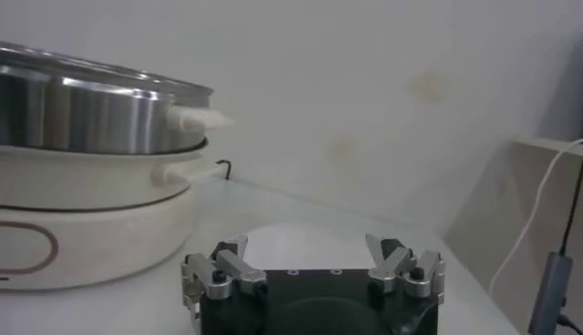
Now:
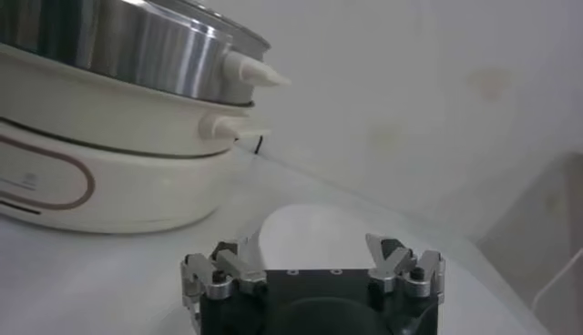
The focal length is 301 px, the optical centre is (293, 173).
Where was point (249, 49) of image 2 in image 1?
[192, 100]
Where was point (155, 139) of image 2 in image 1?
[112, 196]
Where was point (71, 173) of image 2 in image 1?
[35, 238]
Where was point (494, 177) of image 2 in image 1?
[449, 175]
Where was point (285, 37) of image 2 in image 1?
[240, 67]
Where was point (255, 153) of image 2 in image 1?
[226, 179]
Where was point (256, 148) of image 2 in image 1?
[226, 174]
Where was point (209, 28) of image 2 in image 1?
[151, 93]
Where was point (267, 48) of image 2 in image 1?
[212, 92]
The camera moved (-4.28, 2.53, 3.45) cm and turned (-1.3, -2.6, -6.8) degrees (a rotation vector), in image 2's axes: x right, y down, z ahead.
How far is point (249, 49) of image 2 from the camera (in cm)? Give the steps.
Same point in image 1: (192, 100)
Lens distortion: small
Without the rotation = (192, 100) rotated by (1.3, 2.6, 6.8) degrees = (216, 83)
Disparity in y = 83 - 49 = 34 px
Pixels from centre = 83 - 173 = -90 px
Depth = (focal length * move down - pixels from centre * move ahead) / disparity = (301 * 2.53 - (-90) * 3.45) / 34 = (761.53 - (-310.5)) / 34 = 1072.03 / 34 = 31.5 cm
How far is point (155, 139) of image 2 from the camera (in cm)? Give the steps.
Same point in image 1: (112, 196)
Lens distortion: small
Without the rotation = (112, 196) rotated by (1.3, 2.6, 6.8) degrees = (129, 168)
Disparity in y = 168 - 139 = 29 px
Pixels from centre = 168 - 173 = -5 px
Depth = (focal length * move down - pixels from centre * move ahead) / disparity = (301 * 2.53 - (-5) * 3.45) / 29 = (761.53 - (-17.25)) / 29 = 778.78 / 29 = 26.9 cm
